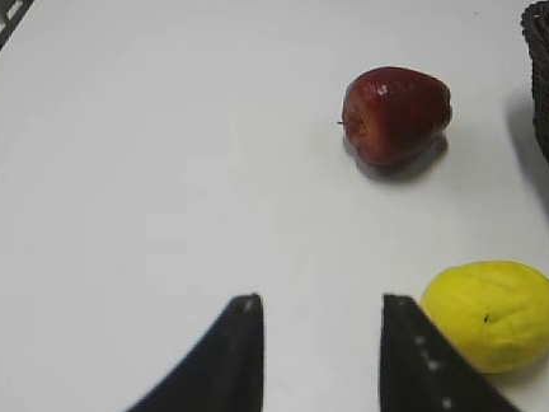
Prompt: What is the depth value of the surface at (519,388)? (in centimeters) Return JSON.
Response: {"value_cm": 35.0}

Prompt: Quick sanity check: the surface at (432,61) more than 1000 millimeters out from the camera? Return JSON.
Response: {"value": false}

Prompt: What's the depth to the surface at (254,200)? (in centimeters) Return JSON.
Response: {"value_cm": 45.3}

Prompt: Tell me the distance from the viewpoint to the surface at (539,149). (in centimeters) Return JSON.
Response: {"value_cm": 47.3}

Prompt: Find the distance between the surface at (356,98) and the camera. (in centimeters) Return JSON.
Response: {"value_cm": 43.9}

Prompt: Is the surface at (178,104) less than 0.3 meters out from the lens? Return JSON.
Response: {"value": false}

